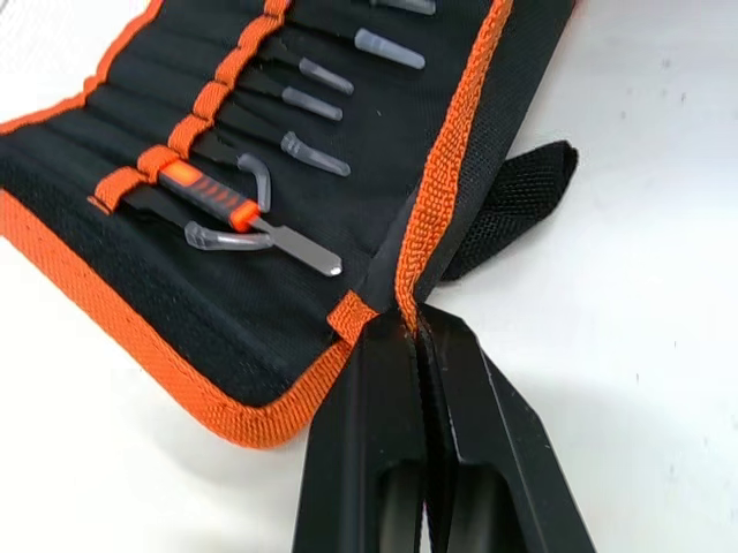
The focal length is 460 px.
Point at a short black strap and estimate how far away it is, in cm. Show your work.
Pixel: (532, 181)
Opposite edges: (485, 200), (532, 226)
Apparent size = sqrt((532 - 485)^2 + (226 - 200)^2) = 54 px
Physical size ≈ 1.4 cm
Distance from the camera = focal length * physical size / apparent size = 460 * 1.4 / 54 = 11.9 cm
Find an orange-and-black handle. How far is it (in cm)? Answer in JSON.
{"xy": [219, 201], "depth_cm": 13.3}
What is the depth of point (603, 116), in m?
0.131
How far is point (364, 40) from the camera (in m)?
0.152
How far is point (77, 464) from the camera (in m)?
0.130
